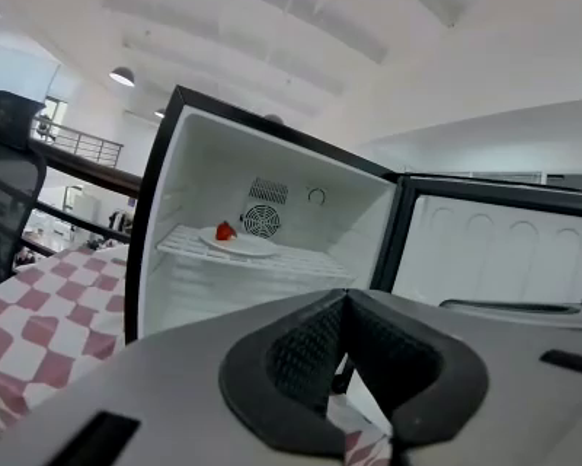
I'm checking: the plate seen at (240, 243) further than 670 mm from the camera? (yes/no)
no
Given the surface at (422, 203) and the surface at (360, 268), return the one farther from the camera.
the surface at (360, 268)
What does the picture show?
A gripper faces a small open fridge with a red item on a white plate inside, next to a checkered cloth in a large bright room.
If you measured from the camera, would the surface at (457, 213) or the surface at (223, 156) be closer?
the surface at (457, 213)
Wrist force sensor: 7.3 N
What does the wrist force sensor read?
The wrist force sensor reads 7.3 N.
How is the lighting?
Bright and fairly even
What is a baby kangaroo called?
A joey
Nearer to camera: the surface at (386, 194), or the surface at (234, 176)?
the surface at (386, 194)
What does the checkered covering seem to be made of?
Fabric
